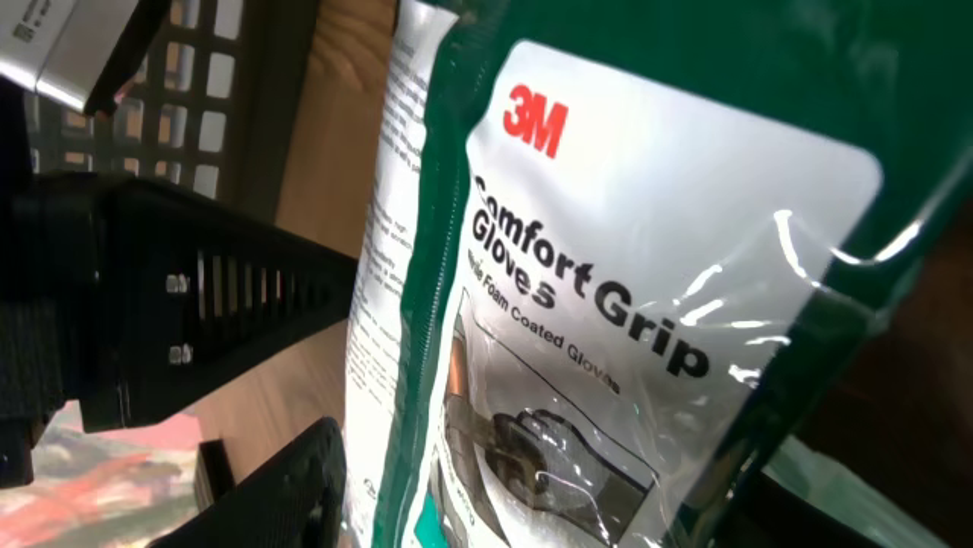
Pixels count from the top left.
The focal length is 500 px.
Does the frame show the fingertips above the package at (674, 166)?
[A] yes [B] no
B
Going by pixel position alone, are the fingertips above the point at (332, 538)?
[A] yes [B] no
A
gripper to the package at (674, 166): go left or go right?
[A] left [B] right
B
